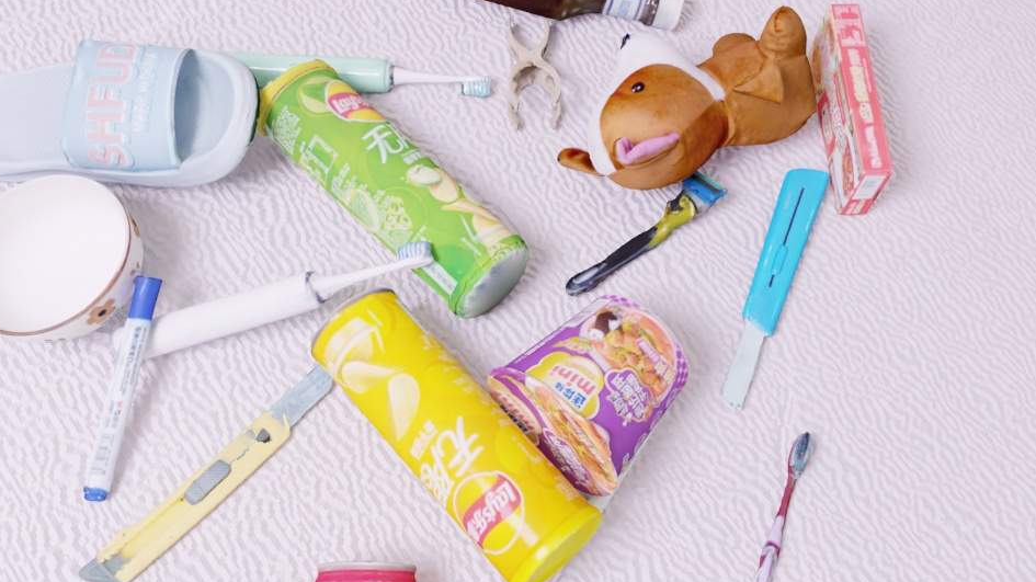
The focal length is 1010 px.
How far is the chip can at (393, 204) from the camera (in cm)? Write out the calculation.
Edge pixels: (275, 78), (507, 295)
True size parallel to the image plane ≈ 22.8 cm
Size in pixels = √((507 − 275)² + (295 − 78)²) = 318 px
Distance from the camera = focal length × true size / size in pixels = 1010 × 22.8 / 318 = 72.4 cm
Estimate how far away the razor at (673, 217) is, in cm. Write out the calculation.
Edge pixels: (566, 292), (713, 181)
True size parallel to the image plane ≈ 13.8 cm
Size in pixels = √((713 − 566)² + (292 − 181)²) = 184 px
Distance from the camera = focal length × true size / size in pixels = 1010 × 13.8 / 184 = 75.8 cm
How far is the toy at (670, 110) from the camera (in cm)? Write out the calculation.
Edge pixels: (558, 152), (814, 102)
True size parallel to the image plane ≈ 19.5 cm
Size in pixels = √((814 − 558)² + (152 − 102)²) = 261 px
Distance from the camera = focal length × true size / size in pixels = 1010 × 19.5 / 261 = 75.5 cm
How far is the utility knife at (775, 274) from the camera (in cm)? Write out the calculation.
Edge pixels: (811, 169), (726, 401)
True size parallel to the image plane ≈ 18.6 cm
Size in pixels = √((811 − 726)² + (401 − 169)²) = 247 px
Distance from the camera = focal length × true size / size in pixels = 1010 × 18.6 / 247 = 76.1 cm
